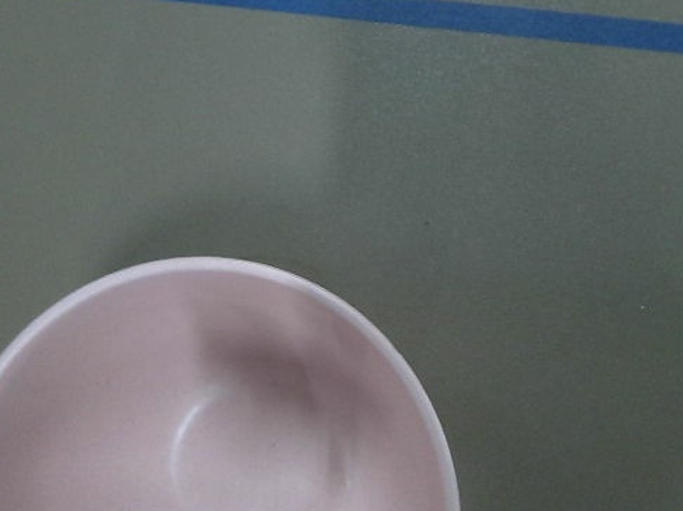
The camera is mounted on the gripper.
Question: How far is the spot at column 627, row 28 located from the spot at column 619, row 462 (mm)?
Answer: 139 mm

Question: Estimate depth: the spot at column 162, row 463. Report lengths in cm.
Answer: 20.4 cm

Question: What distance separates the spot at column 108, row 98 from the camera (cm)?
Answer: 22.3 cm

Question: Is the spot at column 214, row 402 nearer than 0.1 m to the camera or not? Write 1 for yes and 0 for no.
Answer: 0

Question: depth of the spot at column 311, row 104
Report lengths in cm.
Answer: 21.6 cm

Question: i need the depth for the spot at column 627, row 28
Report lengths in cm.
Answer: 20.8 cm

